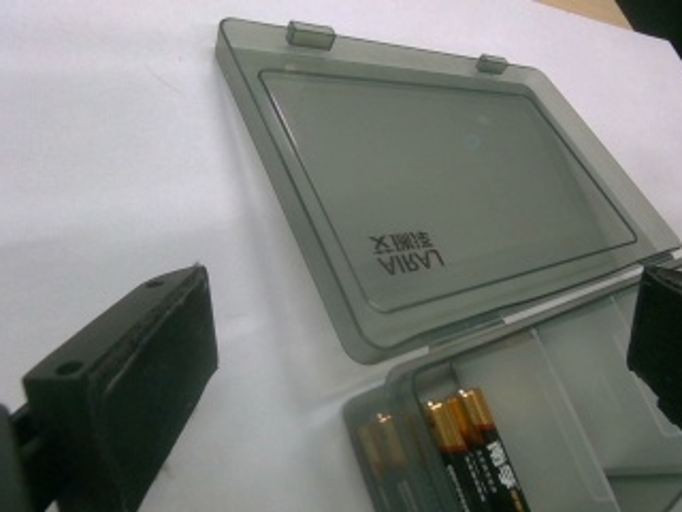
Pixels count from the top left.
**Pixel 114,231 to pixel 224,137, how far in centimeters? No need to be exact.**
About 5 cm, straight-line.

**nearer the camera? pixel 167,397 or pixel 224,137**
The closer one is pixel 167,397.

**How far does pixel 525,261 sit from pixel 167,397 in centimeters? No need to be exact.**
My estimate is 18 cm.

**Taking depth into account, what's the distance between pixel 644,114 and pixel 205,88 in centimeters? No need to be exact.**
Approximately 36 cm.

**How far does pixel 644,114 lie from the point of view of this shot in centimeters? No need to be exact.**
Pixel 644,114 sits about 36 cm away.

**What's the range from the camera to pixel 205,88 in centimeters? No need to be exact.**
Pixel 205,88 sits about 17 cm away.

